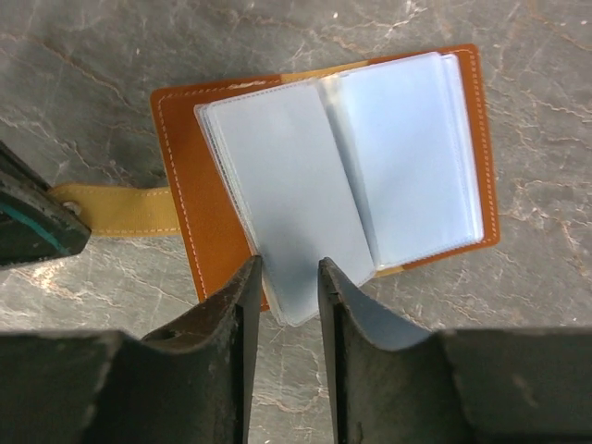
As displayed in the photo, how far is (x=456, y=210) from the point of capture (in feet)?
0.58

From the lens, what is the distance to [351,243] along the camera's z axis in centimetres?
16.5

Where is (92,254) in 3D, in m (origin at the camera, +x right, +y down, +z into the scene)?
(-0.091, 0.014, 0.163)

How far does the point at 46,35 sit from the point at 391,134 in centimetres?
15.4

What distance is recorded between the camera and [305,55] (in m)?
0.17

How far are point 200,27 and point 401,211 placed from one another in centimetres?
12.5

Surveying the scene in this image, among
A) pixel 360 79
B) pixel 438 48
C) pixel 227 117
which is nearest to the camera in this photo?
pixel 227 117

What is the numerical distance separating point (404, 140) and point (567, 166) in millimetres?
107

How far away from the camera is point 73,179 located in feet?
0.52

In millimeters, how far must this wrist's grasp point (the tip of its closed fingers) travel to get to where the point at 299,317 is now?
24

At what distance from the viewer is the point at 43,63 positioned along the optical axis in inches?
5.98

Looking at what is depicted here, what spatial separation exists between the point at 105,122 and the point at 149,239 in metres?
0.06

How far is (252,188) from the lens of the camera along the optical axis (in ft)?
0.47

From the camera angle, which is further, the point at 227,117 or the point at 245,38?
the point at 245,38

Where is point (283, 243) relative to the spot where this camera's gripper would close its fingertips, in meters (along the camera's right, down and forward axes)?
(-0.002, -0.009, 0.001)

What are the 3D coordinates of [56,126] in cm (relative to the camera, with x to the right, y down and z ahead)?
(-10.3, -4.2, 15.5)

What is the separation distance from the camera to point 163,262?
16.9cm

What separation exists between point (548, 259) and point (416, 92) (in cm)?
12.6

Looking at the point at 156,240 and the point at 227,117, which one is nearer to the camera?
the point at 227,117

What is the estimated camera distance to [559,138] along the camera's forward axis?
19.8 centimetres

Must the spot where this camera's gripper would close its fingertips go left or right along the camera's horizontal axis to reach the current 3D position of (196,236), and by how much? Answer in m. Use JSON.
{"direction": "left", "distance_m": 0.040}

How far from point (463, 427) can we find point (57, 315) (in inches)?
7.15

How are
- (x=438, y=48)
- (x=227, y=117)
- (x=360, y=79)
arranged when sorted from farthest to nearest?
(x=438, y=48), (x=360, y=79), (x=227, y=117)

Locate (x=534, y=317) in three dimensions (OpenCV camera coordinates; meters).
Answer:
(0.138, 0.054, 0.207)

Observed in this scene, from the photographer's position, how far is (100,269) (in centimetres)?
16.4

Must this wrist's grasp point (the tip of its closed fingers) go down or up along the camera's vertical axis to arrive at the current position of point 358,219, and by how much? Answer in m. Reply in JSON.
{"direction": "up", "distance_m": 0.019}
